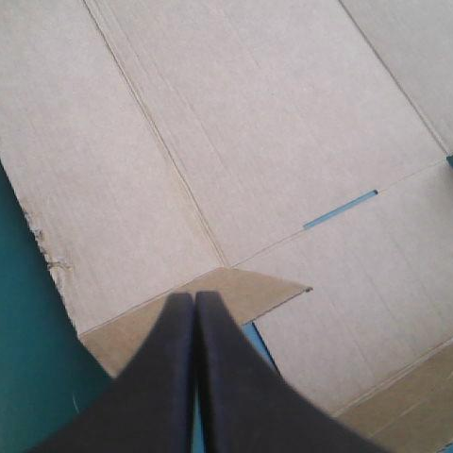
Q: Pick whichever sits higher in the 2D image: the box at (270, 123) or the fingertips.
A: the box at (270, 123)
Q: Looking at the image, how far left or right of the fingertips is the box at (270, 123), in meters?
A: 0.055 right
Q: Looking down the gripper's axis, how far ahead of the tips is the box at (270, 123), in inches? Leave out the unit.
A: 8.5
